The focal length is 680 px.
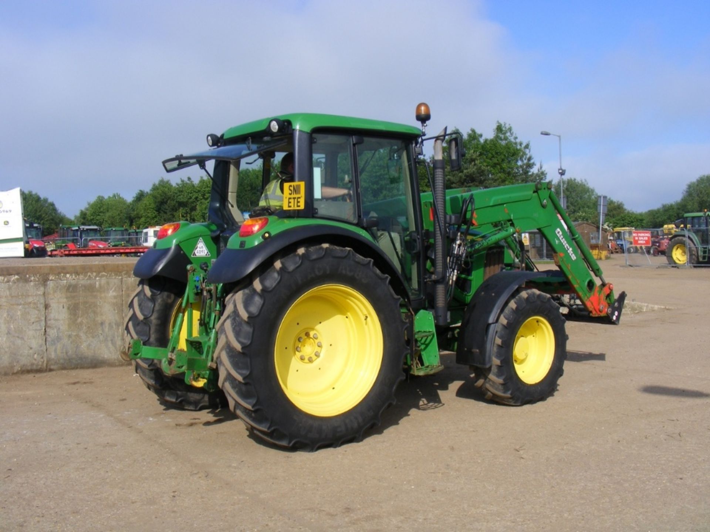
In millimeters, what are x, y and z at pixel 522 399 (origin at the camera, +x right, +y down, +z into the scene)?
(1549, 1234, 6262)

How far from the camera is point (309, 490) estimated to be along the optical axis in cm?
426

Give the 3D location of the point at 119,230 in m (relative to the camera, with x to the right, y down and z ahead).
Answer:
(-14.00, -2.10, 40.41)

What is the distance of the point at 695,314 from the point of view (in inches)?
513

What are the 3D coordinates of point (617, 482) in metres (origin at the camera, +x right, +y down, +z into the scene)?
(1.70, 1.40, 4.39)

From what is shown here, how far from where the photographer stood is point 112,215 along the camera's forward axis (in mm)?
76625

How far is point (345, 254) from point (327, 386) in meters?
1.09

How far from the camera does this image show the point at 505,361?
610 centimetres

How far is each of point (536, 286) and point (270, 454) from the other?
14.3 ft

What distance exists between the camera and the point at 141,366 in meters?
5.89

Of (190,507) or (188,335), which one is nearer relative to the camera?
(190,507)

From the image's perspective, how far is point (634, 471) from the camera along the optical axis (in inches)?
180

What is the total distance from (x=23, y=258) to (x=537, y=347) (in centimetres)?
1041

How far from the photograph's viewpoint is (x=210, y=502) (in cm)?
409

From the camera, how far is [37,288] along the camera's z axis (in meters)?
8.06

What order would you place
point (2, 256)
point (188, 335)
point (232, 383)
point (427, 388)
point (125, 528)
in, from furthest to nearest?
point (2, 256), point (427, 388), point (188, 335), point (232, 383), point (125, 528)

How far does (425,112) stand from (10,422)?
4575 millimetres

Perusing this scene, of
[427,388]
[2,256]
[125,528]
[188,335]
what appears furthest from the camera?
[2,256]

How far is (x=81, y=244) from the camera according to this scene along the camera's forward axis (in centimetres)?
3194

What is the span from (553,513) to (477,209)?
11.8ft

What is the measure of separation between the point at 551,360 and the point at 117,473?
13.3 ft

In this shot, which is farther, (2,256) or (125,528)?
(2,256)

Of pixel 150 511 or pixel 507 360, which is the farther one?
pixel 507 360
